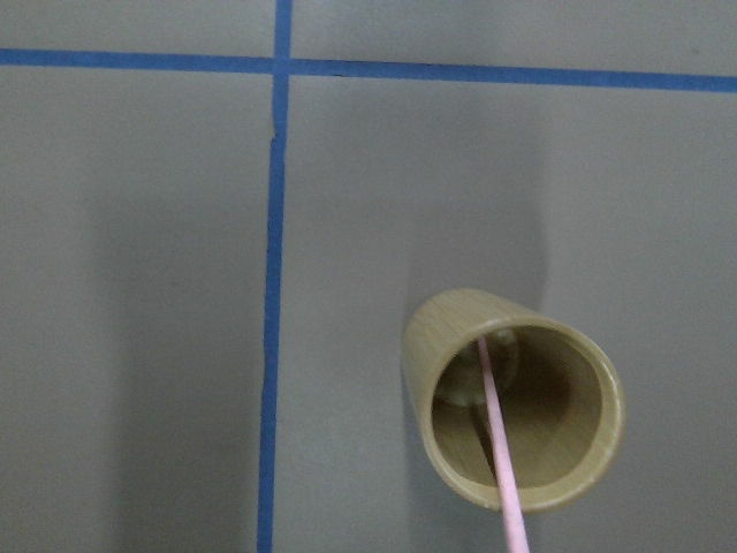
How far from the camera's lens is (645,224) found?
34.0 centimetres

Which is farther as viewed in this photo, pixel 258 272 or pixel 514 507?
pixel 258 272

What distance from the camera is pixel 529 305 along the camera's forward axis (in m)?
0.34

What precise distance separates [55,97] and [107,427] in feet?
0.69

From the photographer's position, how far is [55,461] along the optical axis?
1.118 feet

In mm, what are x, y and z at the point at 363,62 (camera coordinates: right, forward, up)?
(-4, 331, 132)

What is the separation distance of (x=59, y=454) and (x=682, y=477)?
405 millimetres

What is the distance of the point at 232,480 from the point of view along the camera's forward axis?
1.128ft

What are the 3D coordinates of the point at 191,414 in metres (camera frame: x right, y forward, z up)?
(-0.114, 0.341, -0.089)

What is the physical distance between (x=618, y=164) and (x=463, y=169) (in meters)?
0.10

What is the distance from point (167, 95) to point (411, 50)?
0.15 meters

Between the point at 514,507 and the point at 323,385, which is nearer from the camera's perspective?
the point at 514,507

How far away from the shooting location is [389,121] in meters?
0.33

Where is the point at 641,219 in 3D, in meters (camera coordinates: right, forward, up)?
(0.174, 0.340, 0.035)

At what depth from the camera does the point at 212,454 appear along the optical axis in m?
0.34

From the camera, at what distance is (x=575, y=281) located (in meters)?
0.34

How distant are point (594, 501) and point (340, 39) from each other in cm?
33.9

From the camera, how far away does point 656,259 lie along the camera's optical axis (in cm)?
34.1

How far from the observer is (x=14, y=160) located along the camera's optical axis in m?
0.33

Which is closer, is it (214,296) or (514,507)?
(514,507)

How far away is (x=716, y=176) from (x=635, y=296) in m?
0.09
